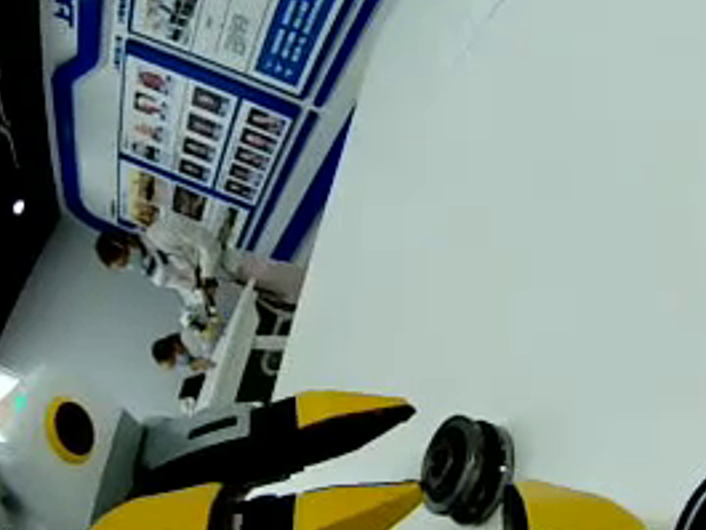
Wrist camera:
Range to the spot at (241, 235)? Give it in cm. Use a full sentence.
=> The estimated depth of the spot at (241, 235) from the camera is 404.2 cm.
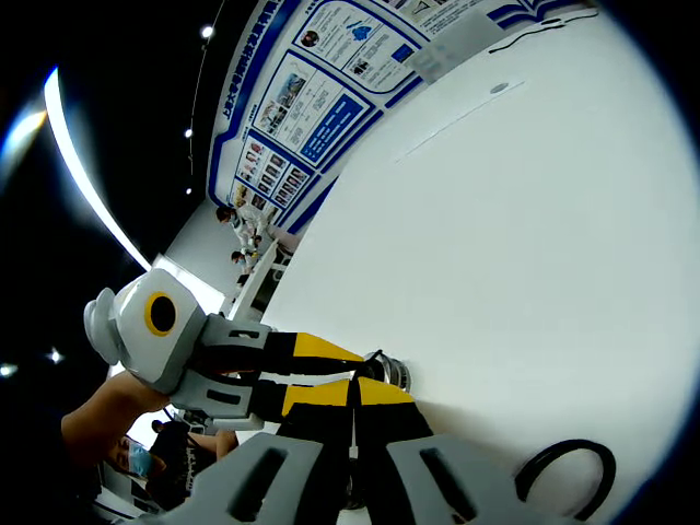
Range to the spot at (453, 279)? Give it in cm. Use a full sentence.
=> The estimated depth of the spot at (453, 279) from the camera is 15.0 cm.
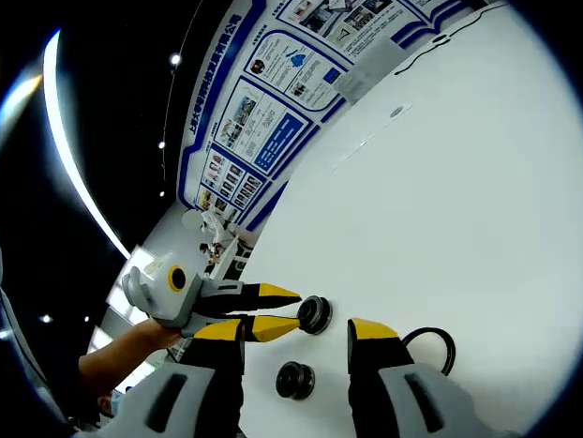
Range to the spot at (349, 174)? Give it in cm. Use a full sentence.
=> The estimated depth of the spot at (349, 174) from the camera is 38.5 cm.
